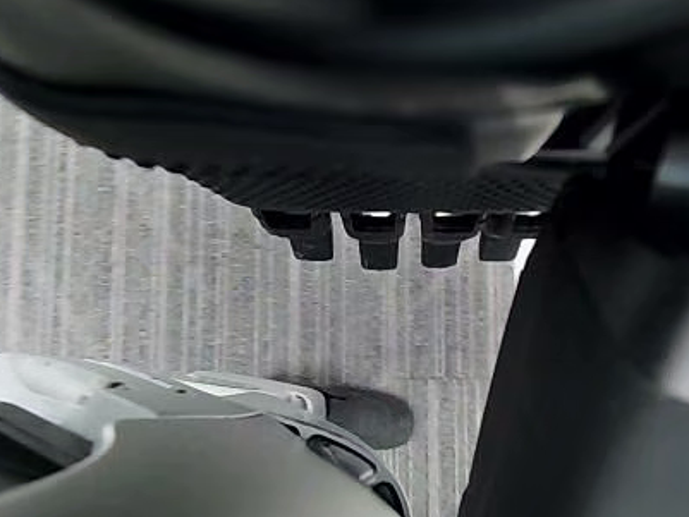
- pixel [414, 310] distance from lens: 0.604 metres
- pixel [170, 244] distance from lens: 0.625 metres
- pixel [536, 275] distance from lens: 0.059 metres
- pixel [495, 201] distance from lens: 0.082 metres
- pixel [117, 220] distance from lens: 0.633 metres
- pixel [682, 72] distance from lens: 0.045 metres
